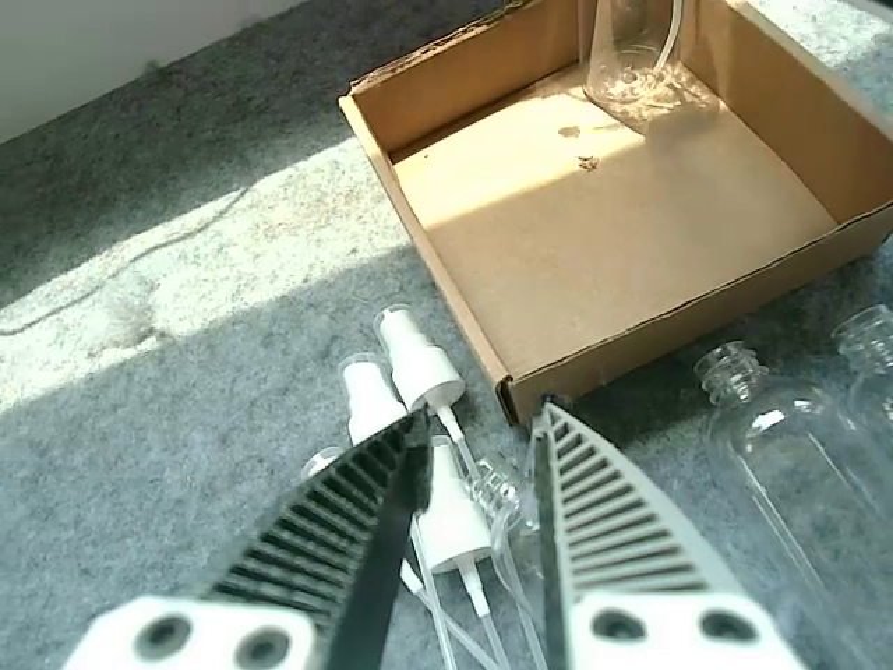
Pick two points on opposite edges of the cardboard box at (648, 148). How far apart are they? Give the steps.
Actual size ≈ 15.2 cm
Edge pixels: (424, 260), (819, 63)
Apparent size = √((819 − 424)² + (260 − 63)²) = 441 px
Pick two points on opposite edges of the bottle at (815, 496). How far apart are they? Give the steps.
Actual size ≈ 4.7 cm
Edge pixels: (758, 536), (879, 452)
Apparent size = √((879 − 758)² + (536 − 452)²) = 147 px
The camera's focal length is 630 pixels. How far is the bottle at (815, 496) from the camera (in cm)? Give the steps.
Depth = focal length × actual size / apparent size = 630 × 4.7 / 147 = 20.1 cm
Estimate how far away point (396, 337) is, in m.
0.235
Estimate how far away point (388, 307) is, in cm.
24.3
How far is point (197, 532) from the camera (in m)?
0.238
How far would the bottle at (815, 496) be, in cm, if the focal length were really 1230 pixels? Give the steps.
Depth = focal length × actual size / apparent size = 1230 × 4.7 / 147 = 39.3 cm
